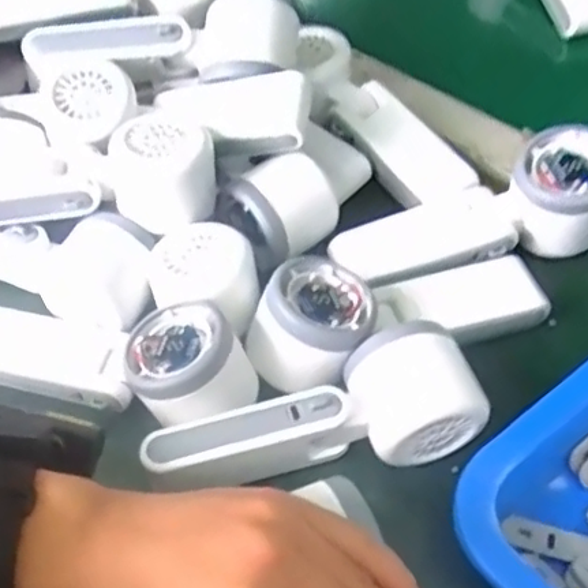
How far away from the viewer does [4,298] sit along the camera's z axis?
45.9 cm

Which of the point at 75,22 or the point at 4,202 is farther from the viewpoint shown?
the point at 75,22

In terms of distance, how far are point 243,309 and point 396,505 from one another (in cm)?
12.9

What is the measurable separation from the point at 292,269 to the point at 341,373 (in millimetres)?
60

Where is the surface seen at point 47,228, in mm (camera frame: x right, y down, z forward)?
(-145, -39, 445)

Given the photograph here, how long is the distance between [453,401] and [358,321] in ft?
0.21

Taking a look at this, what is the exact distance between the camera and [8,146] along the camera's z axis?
1.563ft

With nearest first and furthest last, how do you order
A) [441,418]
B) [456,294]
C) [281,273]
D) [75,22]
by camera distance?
[441,418]
[281,273]
[456,294]
[75,22]

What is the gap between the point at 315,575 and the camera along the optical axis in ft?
0.88

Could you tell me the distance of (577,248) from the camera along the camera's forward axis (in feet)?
1.60

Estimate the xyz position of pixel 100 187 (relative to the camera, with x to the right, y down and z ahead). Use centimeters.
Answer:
(-11.0, -6.0, 43.4)

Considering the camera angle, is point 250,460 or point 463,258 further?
point 463,258

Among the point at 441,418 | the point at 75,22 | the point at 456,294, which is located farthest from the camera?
the point at 75,22

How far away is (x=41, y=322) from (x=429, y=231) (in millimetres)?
237

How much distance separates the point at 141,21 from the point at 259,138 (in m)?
0.12

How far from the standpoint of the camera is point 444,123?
61.5 centimetres

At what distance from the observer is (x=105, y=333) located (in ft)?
1.36

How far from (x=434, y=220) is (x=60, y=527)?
0.962 feet

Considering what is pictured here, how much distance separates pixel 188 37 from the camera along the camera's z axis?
493mm

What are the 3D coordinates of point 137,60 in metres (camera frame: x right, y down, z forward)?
(-0.099, -0.144, 0.488)

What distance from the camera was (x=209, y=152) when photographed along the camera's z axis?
43.6 cm

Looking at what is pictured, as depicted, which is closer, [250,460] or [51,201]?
[250,460]

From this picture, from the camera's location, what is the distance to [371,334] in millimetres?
387
